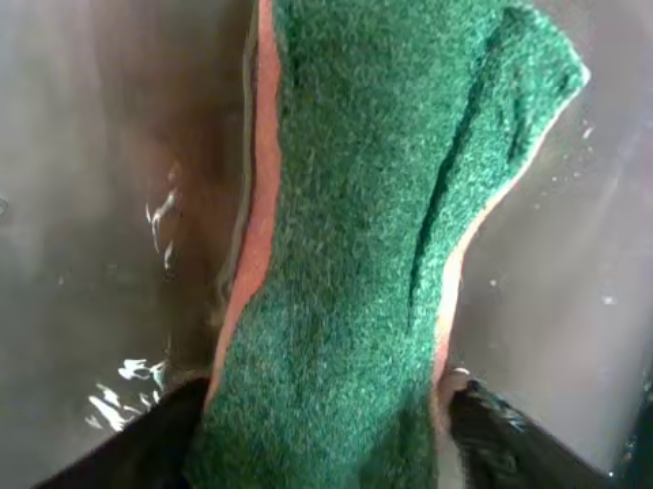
Compute the lateral displacement of the green sponge at (374, 245) from the center of the fingertips. Measure in cm.
0.7 cm to the right
